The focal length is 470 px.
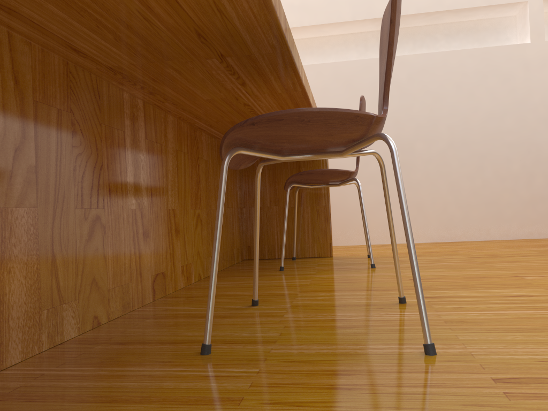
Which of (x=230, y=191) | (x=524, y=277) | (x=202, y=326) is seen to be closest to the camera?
(x=202, y=326)

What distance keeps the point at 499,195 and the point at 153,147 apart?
2.35 meters

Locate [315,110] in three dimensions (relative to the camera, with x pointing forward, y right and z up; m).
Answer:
(0.77, 0.07, 0.15)

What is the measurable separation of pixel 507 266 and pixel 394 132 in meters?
1.52

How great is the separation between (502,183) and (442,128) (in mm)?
505

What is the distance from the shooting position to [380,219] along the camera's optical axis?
10.1 ft

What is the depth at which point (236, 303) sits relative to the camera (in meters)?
1.23

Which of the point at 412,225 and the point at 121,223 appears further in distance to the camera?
the point at 412,225

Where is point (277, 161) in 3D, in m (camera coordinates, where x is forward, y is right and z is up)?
(1.01, 0.01, 0.09)

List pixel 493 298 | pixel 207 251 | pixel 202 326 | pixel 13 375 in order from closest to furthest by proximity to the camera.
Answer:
pixel 13 375 → pixel 202 326 → pixel 493 298 → pixel 207 251

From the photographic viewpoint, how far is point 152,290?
4.32 feet

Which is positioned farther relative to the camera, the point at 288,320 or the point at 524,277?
the point at 524,277

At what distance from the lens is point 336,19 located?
10.2 ft

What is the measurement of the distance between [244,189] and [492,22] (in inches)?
83.0

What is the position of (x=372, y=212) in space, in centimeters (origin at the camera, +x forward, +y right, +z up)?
(307, 64, -4)

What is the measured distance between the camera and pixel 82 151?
3.30 feet

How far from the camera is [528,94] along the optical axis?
2.93 meters

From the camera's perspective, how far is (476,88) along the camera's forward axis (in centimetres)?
298

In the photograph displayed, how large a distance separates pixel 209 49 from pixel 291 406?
68cm

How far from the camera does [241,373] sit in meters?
0.68

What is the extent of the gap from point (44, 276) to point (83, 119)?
13.8 inches

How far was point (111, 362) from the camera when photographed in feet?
2.51
